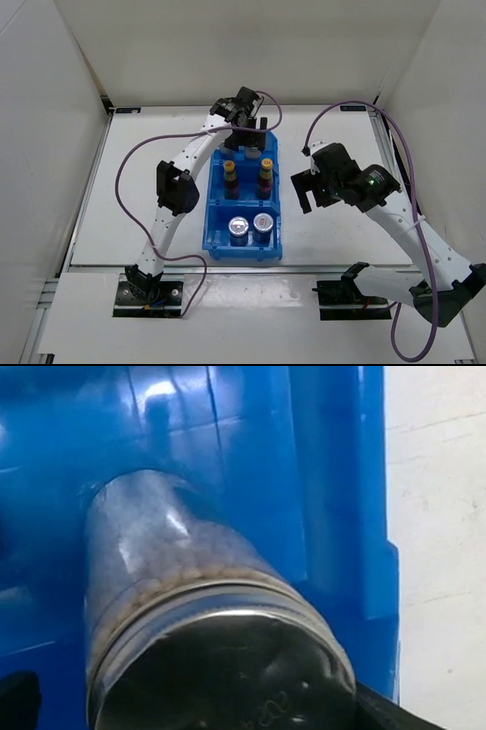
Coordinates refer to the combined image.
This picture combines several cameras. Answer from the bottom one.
- If I wanted my jaws lined up with the bin at (x=341, y=437), how far would I slide sideways in metres?
- 0.060 m right.
- How far does the TCP still need to travel forward to reach the level of the bin at (x=341, y=437) in metres?
- 0.101 m.
- Robot, how far are your fingertips from the silver-capped shaker at (x=215, y=689) in metres?
- 0.044 m.
